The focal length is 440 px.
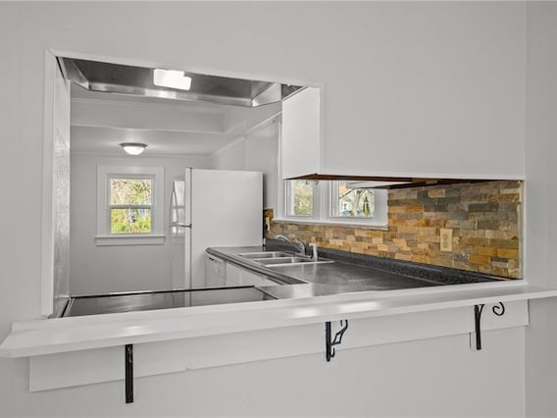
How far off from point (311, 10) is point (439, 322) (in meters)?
1.23

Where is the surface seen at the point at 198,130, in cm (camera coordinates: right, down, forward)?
(-77, -76, 417)

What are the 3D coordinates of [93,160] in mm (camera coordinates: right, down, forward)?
(-2446, -642, 5705)

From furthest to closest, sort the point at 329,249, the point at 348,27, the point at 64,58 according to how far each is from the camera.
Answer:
1. the point at 329,249
2. the point at 348,27
3. the point at 64,58

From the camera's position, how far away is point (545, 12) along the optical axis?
1769 millimetres

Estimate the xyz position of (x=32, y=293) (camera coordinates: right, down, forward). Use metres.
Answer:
(-0.66, 0.23, 1.15)

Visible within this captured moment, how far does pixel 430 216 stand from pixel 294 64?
3.64 ft

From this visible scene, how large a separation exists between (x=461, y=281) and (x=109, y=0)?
1.73m

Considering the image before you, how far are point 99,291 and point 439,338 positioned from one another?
5.11m

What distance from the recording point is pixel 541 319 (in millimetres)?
1808

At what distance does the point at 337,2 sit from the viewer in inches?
59.2

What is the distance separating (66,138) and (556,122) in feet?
6.02

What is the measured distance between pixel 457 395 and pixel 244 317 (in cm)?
102

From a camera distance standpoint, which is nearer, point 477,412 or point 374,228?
point 477,412

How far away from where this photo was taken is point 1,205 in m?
1.12

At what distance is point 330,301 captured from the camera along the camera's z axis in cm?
148

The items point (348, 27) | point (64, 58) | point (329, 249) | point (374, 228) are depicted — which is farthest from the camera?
point (329, 249)

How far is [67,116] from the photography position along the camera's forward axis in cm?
153

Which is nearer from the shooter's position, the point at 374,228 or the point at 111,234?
the point at 374,228

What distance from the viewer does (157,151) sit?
5.63 meters

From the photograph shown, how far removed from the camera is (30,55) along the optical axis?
1.14m

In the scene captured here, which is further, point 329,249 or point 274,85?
point 329,249

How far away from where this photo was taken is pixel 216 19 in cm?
135
